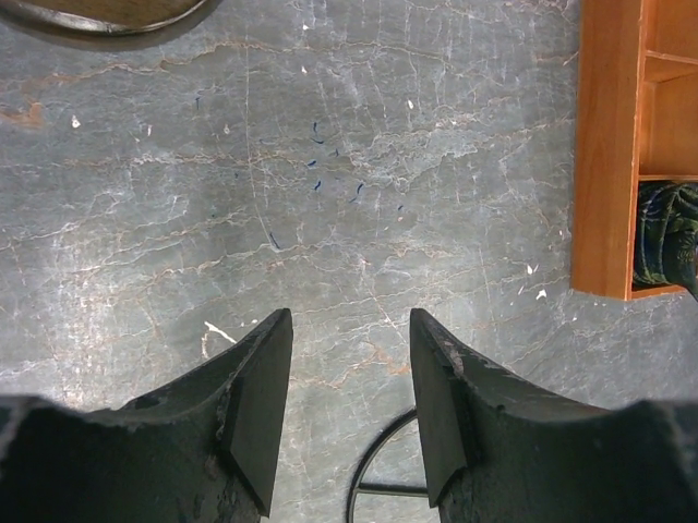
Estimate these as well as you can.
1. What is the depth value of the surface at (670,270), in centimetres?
About 30.0 cm.
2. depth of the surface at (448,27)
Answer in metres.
About 0.281 m.
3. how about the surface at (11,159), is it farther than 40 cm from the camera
Nope.
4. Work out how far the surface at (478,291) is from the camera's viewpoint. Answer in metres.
About 0.316 m.
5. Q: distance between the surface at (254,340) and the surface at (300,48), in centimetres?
About 19.8 cm.
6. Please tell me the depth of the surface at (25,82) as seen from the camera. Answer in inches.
About 7.8 in.
